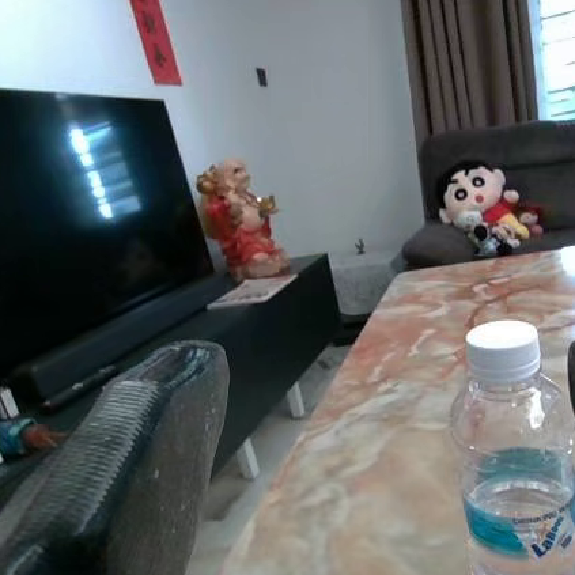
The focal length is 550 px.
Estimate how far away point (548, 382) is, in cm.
22.4
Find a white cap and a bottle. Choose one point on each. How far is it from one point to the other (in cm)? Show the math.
White cap: at (504, 355), depth ~ 20.8 cm
Bottle: at (510, 413), depth ~ 21.3 cm
Offset in the image plane ~ 2.3 cm
Depth offset = 21.3 - 20.8 = 0.5 cm
Distance = sqrt(offset in the image plane**2 + depth offset**2) = sqrt(2.3**2 + 0.5**2) = 2.4 cm
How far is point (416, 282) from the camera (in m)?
0.837
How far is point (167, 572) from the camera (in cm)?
7.1
